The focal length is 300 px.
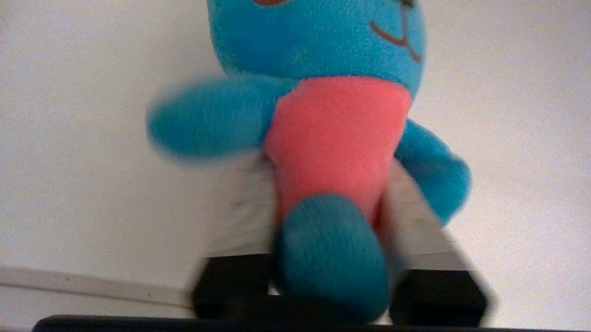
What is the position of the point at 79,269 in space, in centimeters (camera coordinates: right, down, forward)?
(-12.8, 5.8, 17.5)

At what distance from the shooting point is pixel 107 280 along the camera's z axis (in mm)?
177

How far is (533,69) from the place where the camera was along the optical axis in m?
0.284

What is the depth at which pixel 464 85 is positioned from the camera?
0.861ft

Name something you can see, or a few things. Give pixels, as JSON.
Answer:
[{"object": "blue toy", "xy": [323, 115]}]

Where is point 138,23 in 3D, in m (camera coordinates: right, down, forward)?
(-0.119, -0.111, 0.223)

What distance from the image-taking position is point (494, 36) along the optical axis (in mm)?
285

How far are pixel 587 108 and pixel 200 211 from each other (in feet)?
1.193

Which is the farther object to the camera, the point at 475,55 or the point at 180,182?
the point at 475,55

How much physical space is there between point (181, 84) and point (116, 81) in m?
0.043

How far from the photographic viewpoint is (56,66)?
0.200 meters

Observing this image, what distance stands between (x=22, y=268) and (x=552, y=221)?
1.232ft

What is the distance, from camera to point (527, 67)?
283mm

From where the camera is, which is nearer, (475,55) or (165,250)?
(165,250)

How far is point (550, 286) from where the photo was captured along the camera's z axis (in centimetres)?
22.6

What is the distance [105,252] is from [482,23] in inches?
14.38

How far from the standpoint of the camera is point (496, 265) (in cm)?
22.2
